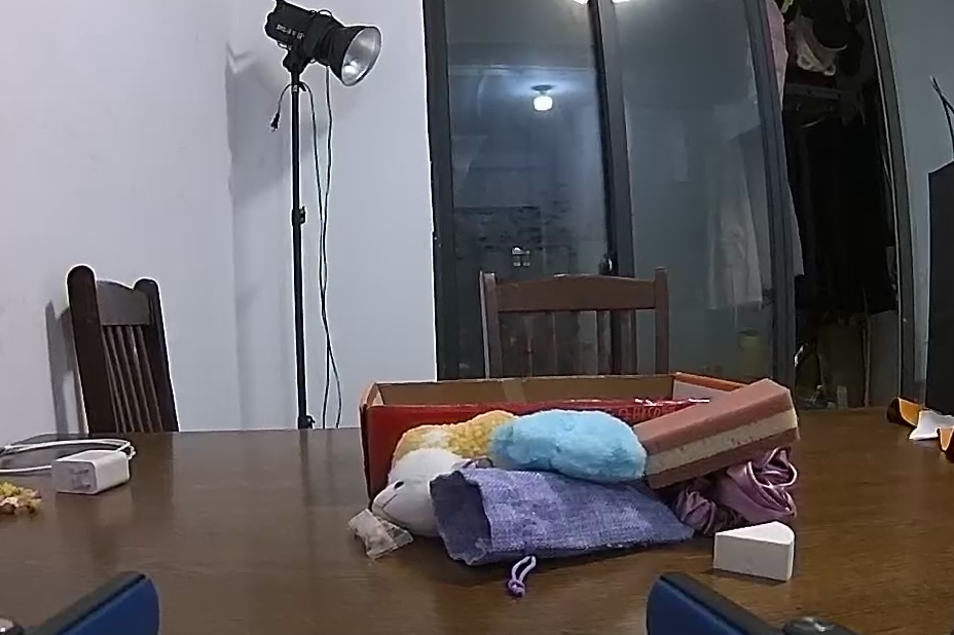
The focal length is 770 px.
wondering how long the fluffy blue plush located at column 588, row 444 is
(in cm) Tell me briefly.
At its longest, the fluffy blue plush located at column 588, row 444 measures roughly 8.9 centimetres.
